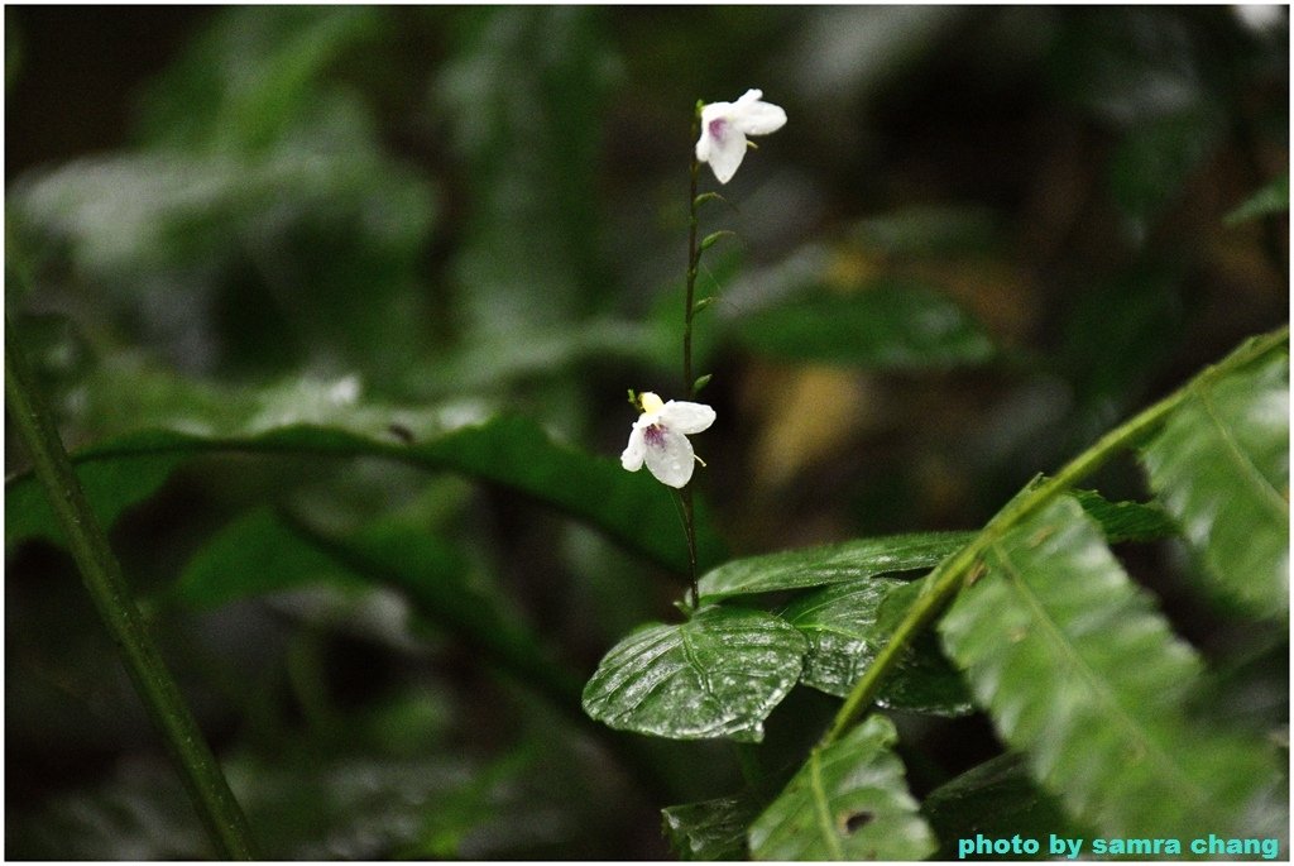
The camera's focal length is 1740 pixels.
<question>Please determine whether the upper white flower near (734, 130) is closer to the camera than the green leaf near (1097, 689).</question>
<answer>No</answer>
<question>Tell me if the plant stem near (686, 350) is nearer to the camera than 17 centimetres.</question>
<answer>No</answer>
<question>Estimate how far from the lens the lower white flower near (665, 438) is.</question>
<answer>Around 22.5 centimetres</answer>
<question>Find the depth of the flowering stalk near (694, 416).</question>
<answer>Around 22.1 centimetres</answer>
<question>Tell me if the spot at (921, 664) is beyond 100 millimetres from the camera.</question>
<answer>Yes</answer>
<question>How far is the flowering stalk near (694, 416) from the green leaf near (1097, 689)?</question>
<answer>Around 6.1 centimetres</answer>
